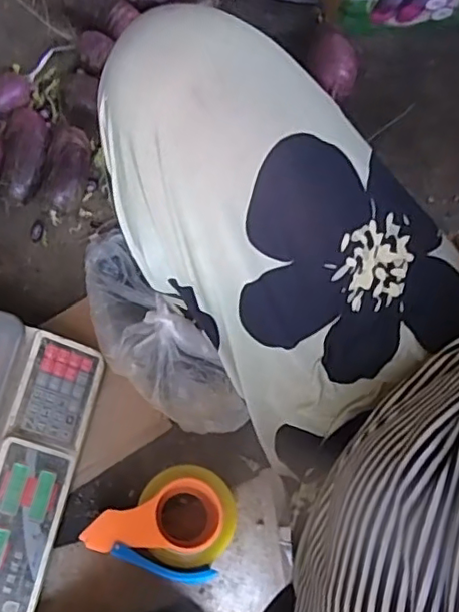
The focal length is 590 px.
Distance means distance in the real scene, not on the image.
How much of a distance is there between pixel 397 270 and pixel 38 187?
0.58 m

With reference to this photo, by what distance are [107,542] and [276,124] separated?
0.48 metres

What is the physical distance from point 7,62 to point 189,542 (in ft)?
2.47

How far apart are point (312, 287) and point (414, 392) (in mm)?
88

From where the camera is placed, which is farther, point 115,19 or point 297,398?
point 115,19

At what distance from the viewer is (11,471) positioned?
0.62 meters

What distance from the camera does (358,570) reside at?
0.29 meters

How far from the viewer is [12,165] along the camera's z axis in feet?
2.56

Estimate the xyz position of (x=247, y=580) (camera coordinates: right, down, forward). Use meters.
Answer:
(0.019, 0.328, 0.683)

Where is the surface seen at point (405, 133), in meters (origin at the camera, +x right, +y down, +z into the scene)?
(0.250, -0.247, 0.907)

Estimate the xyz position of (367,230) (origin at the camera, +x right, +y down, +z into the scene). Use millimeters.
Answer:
(81, -44, 368)

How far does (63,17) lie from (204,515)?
2.633 feet

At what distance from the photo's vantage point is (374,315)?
0.38m

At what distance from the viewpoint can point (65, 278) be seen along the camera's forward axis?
2.539 feet

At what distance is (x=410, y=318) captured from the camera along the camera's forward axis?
0.39 meters

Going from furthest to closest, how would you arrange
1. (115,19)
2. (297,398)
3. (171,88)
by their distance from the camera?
(115,19), (297,398), (171,88)

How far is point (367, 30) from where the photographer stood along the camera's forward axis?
0.97 m

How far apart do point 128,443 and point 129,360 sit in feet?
0.39

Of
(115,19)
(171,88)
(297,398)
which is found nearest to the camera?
(171,88)

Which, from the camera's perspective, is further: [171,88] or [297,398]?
[297,398]

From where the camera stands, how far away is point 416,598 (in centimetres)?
27.1

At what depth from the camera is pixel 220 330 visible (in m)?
0.42
